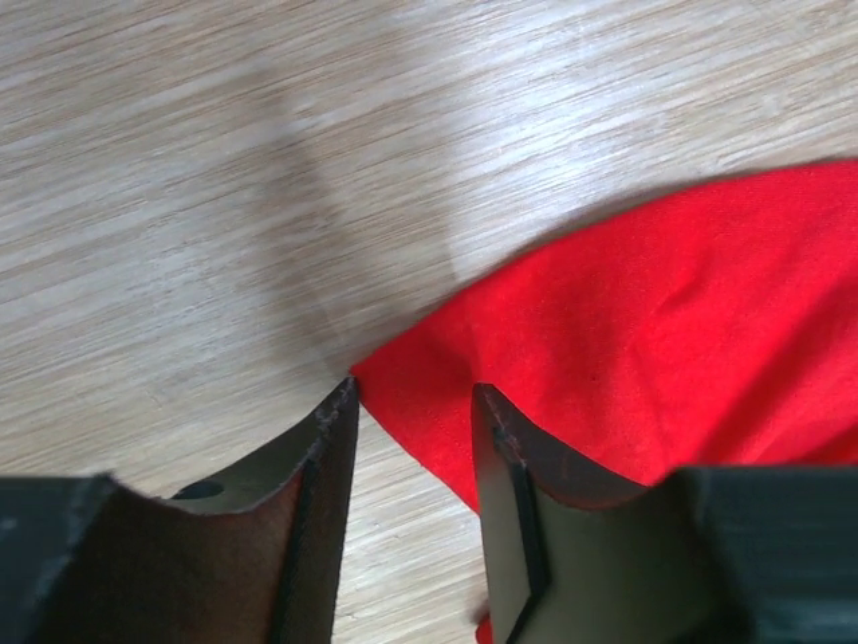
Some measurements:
### Determine how far the end effector tips are from the red cloth at (680, 332).
about 8.4cm

